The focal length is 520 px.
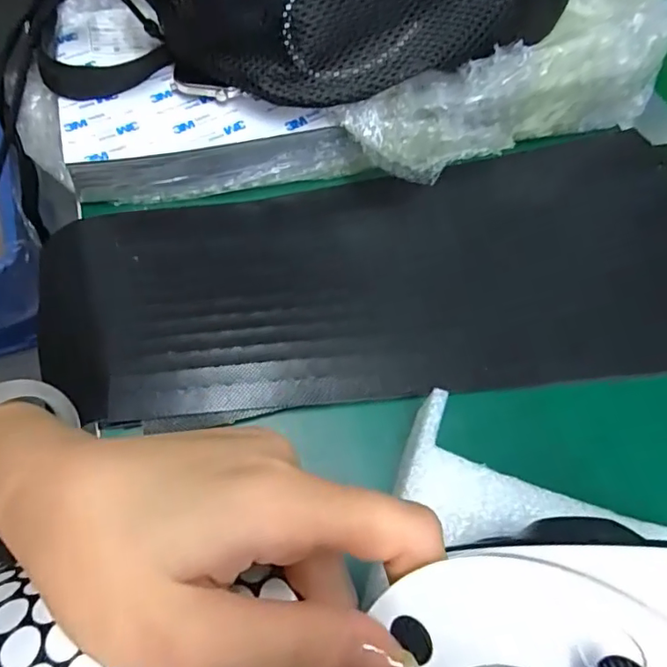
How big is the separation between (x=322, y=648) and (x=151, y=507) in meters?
0.049

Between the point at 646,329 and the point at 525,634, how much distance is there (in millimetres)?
274

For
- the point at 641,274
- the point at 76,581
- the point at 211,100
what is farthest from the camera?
the point at 641,274

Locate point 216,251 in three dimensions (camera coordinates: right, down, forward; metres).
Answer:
(-0.078, -0.054, 0.330)

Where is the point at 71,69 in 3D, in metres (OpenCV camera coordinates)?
(-0.139, -0.140, 0.252)

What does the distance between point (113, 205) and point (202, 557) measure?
0.785 feet

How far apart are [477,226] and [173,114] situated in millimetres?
194

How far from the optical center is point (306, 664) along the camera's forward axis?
0.119 metres

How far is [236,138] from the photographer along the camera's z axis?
0.905 feet

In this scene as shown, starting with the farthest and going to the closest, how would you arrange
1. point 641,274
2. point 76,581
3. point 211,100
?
point 641,274 > point 211,100 > point 76,581

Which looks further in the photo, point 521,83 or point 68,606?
point 521,83

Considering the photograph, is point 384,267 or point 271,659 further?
point 384,267

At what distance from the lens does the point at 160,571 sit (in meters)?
0.114

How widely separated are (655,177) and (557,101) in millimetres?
78

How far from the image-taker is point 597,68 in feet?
0.994

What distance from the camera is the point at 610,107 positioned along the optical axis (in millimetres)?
333

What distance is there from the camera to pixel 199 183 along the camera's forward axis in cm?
29.2

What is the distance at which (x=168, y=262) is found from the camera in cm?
32.8

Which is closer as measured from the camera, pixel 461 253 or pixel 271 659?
pixel 271 659

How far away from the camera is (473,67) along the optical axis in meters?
0.278

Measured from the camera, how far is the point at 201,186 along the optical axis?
0.294 m

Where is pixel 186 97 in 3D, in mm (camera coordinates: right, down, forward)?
(-84, -134, 279)

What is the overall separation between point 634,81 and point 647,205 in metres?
0.072
